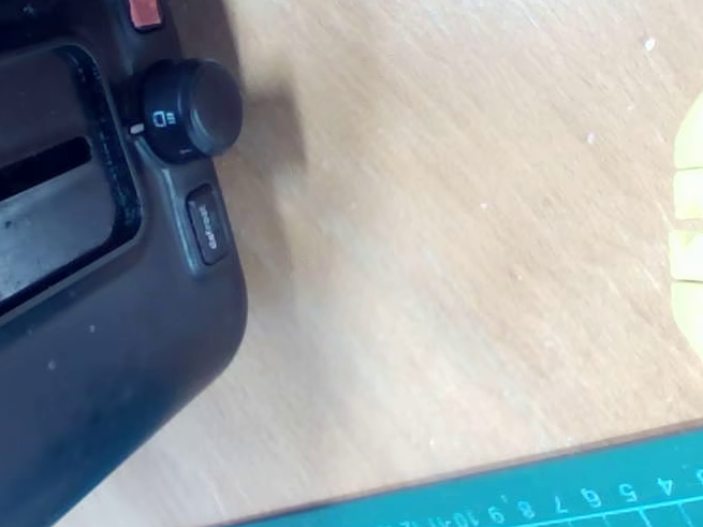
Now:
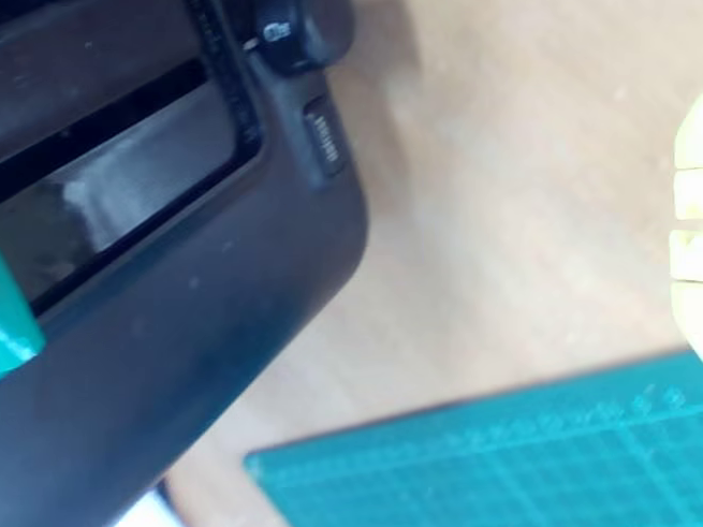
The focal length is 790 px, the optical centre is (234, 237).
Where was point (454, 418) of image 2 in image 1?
[325, 515]
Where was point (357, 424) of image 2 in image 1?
[231, 518]
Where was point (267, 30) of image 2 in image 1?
[155, 116]
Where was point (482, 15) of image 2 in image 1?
[363, 123]
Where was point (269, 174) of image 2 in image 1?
[147, 257]
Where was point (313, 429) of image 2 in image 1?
[187, 522]
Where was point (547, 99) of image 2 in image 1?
[420, 206]
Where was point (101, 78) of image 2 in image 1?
out of view
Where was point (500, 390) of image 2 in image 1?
[370, 488]
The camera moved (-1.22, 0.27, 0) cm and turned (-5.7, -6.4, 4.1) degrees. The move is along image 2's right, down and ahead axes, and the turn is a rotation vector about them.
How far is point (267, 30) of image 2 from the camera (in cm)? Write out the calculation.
Same point in image 1: (155, 116)
Lens distortion: small
Corrected for the turn = (155, 116) rotated by (5.7, 6.4, -4.1) degrees = (231, 38)
Shift in x = 231 − 267 = -36 px
Pixels from centre = 231 − 234 = -3 px
Depth = (focal length × move right − pixels from centre × move ahead) / shift = (790 × (-1.22) − (-3) × 0) / (-36) = (-963.8 − 0) / (-36) = -963.8 / (-36) = 26.8 cm
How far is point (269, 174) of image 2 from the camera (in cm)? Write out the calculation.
Same point in image 1: (147, 257)
Lens distortion: small
Corrected for the turn = (147, 257) rotated by (5.7, 6.4, -4.1) degrees = (234, 181)
Shift in x = 234 − 269 = -35 px
Pixels from centre = 234 − 234 = 0 px
Depth = (focal length × move right − pixels from centre × move ahead) / shift = (790 × (-1.22) − 0 × 0) / (-35) = (-963.8 − 0) / (-35) = -963.8 / (-35) = 27.5 cm
